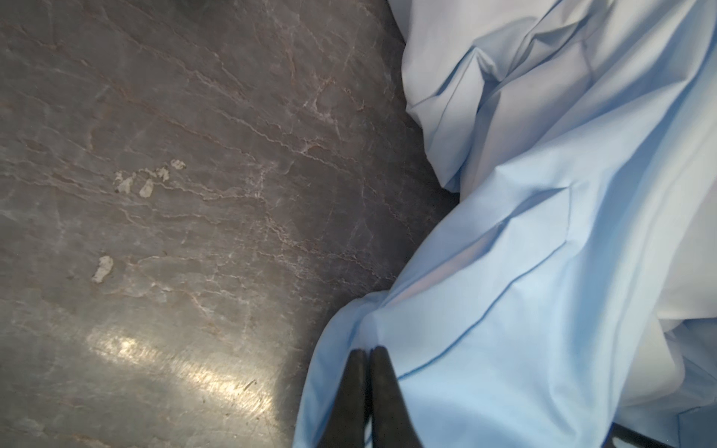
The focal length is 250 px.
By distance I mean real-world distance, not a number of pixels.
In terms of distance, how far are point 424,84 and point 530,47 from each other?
0.065 meters

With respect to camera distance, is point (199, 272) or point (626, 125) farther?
point (199, 272)

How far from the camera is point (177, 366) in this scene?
0.526 feet

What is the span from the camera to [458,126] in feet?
0.603

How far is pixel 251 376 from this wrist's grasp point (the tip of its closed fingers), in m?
0.126

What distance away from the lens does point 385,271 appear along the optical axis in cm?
22.0

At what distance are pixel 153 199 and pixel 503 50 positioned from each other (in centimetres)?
23.2

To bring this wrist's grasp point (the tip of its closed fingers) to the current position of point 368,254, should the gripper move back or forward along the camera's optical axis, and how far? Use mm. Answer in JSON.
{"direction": "forward", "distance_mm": 119}

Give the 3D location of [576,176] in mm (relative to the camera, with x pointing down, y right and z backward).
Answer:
(-18, 94, -111)

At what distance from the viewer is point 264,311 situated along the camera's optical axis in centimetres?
18.0

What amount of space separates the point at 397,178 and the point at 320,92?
0.089m

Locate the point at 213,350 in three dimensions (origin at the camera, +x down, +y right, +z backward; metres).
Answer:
(0.081, -0.100, -0.168)

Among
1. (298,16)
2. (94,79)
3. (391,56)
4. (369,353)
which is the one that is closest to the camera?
(369,353)

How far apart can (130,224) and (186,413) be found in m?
0.118

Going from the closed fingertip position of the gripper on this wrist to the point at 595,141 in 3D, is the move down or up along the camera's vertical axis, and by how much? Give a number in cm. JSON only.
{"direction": "up", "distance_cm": 8.3}

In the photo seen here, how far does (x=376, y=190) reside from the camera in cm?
21.3

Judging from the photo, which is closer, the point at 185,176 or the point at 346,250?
the point at 185,176

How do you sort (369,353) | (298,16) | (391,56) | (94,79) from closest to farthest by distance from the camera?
(369,353) < (94,79) < (298,16) < (391,56)

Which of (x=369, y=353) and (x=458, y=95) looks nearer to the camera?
(x=369, y=353)

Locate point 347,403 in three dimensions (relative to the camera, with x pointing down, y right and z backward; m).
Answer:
(0.045, -0.004, -0.066)

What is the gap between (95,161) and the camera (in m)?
0.141

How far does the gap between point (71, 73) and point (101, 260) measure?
3.78 inches

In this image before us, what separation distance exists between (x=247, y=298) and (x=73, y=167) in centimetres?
11.7

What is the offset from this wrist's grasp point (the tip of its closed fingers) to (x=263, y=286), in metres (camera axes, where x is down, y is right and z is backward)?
(-0.007, -0.070, -0.086)

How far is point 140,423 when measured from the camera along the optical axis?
154 mm

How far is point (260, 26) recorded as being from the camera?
0.173 m

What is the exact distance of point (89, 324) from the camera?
14.3 centimetres
